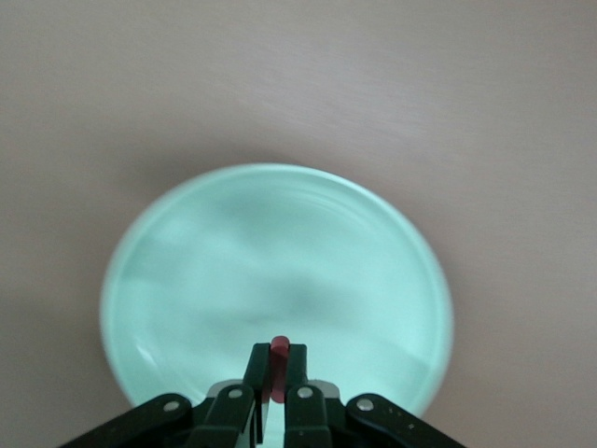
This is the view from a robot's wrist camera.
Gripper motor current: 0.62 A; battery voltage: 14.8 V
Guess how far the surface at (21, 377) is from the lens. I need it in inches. Approx. 9.8in
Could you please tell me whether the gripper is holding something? Yes, it is.
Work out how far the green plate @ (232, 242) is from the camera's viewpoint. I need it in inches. Approx. 8.5in
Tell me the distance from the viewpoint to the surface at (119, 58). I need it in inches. Approx. 7.9in
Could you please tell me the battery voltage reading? The battery voltage is 14.8 V.
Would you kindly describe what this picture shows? A black gripper holds a small reddish object with a rounded end over a pale mint-green round dish on a plain beige-grey surface.
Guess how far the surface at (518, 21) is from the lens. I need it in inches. Approx. 7.6in
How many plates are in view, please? There is one plate in view.
